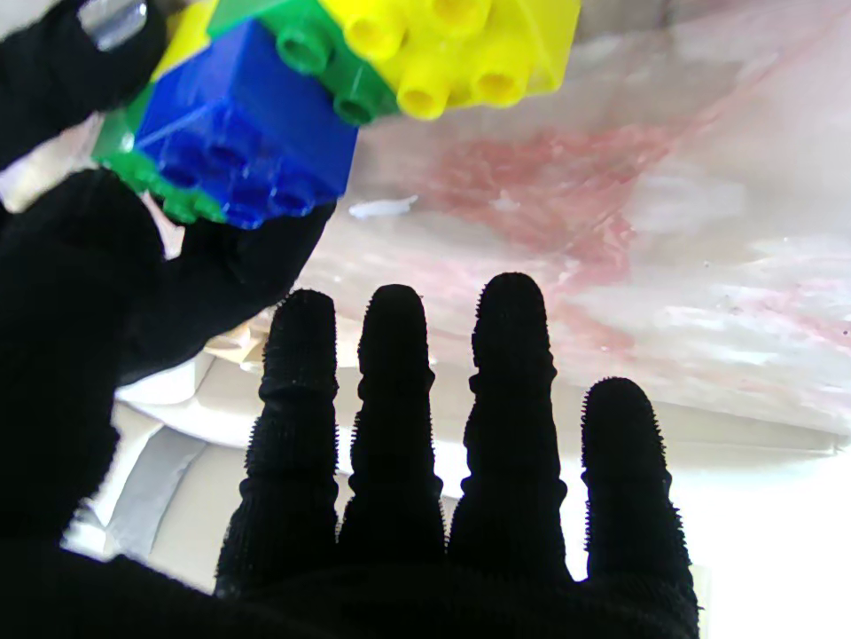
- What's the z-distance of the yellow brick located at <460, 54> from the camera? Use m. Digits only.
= 0.081
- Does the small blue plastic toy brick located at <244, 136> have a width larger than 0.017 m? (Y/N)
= Y
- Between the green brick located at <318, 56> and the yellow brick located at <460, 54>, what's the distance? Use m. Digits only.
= 0.026
